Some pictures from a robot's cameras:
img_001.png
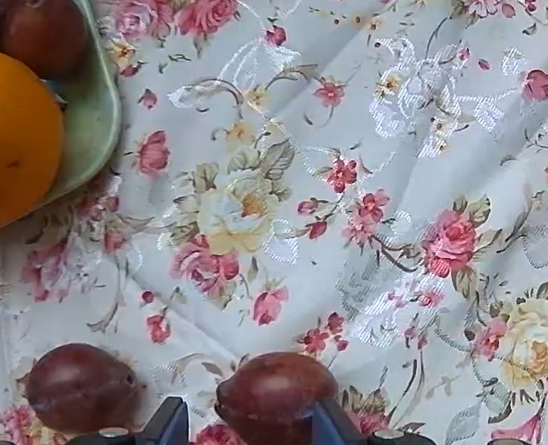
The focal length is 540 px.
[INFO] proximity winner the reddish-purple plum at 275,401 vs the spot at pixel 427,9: reddish-purple plum at 275,401
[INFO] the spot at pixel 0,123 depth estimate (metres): 0.155
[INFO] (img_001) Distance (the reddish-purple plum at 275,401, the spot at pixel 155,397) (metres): 0.055
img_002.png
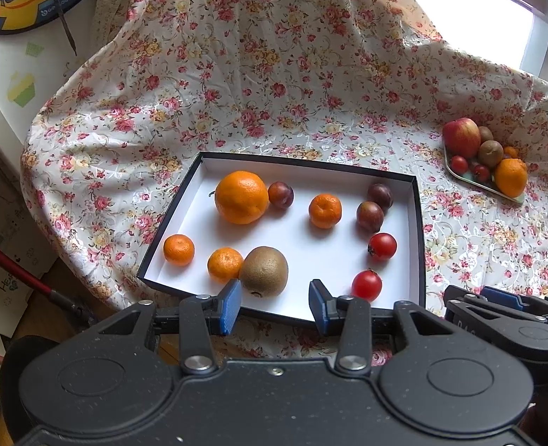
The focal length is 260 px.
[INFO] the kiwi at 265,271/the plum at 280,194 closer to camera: kiwi
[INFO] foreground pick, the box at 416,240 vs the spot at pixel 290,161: box at 416,240
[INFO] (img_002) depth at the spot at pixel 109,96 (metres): 0.305
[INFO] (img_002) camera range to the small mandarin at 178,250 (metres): 0.296
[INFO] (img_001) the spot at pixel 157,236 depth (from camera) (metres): 0.197
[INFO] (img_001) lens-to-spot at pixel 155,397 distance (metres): 0.189
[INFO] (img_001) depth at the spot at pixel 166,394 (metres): 0.189
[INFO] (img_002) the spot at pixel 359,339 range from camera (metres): 0.067
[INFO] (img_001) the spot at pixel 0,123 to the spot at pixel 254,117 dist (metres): 0.090
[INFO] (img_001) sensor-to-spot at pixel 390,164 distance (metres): 0.190
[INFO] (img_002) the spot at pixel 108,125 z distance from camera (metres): 0.310
